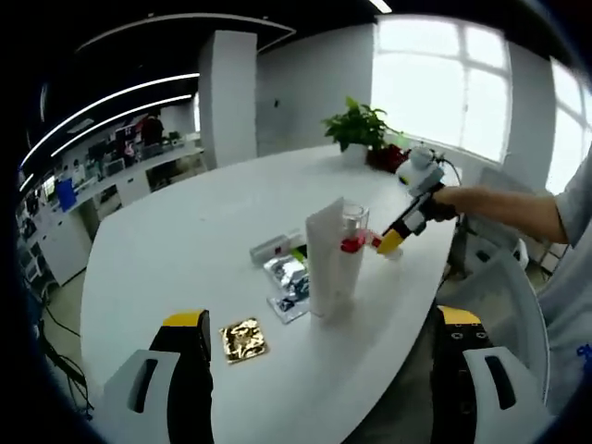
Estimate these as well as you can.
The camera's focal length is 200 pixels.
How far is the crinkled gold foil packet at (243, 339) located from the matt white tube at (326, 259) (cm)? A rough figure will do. Approx. 18 cm.
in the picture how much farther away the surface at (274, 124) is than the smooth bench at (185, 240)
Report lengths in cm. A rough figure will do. Approx. 244 cm.
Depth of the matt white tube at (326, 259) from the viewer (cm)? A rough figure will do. Approx. 19 cm.
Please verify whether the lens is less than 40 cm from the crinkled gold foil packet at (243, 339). Yes.
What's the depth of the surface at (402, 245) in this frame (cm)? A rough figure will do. Approx. 43 cm.
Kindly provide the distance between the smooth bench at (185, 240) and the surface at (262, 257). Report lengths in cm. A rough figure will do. Approx. 24 cm.
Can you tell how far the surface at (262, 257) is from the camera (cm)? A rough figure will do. Approx. 37 cm.
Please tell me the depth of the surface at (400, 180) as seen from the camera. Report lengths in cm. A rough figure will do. Approx. 84 cm.
